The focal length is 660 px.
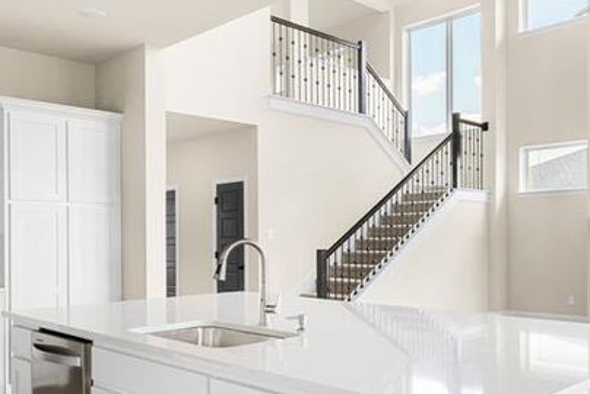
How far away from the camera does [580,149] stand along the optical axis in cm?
909

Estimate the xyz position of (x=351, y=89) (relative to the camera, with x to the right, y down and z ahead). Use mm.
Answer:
(833, -1479, 9539)

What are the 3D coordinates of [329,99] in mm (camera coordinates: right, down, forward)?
(506, -1279, 9180)

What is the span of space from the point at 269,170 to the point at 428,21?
5145 mm

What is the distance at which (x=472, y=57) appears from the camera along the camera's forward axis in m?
11.2

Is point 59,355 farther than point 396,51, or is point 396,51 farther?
point 396,51

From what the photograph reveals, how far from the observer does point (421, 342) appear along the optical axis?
7.34 feet

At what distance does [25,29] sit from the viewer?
6263mm

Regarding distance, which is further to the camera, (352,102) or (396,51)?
(396,51)

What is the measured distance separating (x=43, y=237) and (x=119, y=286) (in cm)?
84

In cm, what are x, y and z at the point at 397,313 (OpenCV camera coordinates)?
(50, 56, 309)

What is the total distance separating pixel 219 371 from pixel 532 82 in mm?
8721

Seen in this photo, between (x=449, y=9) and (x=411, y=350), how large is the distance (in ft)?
33.6

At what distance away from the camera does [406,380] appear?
165 cm

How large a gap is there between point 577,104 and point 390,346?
803cm

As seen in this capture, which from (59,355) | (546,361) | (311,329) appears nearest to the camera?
(546,361)

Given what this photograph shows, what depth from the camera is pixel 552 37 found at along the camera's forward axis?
945cm

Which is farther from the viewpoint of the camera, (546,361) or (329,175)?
(329,175)

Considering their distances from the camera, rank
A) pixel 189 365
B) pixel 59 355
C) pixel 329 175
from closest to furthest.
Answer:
pixel 189 365, pixel 59 355, pixel 329 175

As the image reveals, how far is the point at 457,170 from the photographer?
30.8ft

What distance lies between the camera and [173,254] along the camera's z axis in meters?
9.85

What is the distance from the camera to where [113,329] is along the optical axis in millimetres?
2872

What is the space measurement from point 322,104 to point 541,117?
326 cm
